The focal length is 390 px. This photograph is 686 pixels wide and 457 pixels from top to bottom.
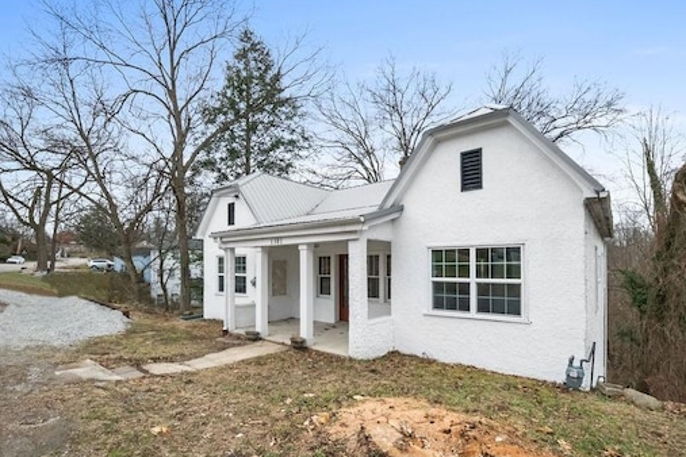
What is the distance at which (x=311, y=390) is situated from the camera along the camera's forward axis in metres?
6.37

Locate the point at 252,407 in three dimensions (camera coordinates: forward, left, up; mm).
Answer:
(5614, 1315, -2623)

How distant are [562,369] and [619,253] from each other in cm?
1335

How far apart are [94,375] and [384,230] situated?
6399mm

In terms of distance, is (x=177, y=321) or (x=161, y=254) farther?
(x=161, y=254)

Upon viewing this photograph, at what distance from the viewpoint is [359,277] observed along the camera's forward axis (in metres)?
8.53

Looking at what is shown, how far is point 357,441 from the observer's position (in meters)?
4.23

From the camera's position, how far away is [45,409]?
17.9 feet

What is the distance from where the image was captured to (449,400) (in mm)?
5783

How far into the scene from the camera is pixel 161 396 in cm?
610

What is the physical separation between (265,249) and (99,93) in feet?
47.8

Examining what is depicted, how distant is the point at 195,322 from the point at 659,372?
14661mm

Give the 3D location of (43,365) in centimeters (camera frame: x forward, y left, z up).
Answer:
(779, 589, -274)

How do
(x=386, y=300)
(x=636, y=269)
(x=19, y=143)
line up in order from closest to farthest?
1. (x=386, y=300)
2. (x=636, y=269)
3. (x=19, y=143)

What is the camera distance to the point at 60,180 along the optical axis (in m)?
20.4

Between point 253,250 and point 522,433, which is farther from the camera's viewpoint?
point 253,250

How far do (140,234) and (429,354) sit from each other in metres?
21.7

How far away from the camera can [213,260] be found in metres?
15.1

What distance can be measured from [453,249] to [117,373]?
7013 millimetres

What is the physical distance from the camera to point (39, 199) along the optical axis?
2688 cm

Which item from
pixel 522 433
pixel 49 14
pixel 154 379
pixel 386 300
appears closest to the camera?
pixel 522 433

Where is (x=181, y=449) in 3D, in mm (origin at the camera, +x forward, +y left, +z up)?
(4291, 1790, -2474)

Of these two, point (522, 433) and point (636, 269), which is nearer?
point (522, 433)
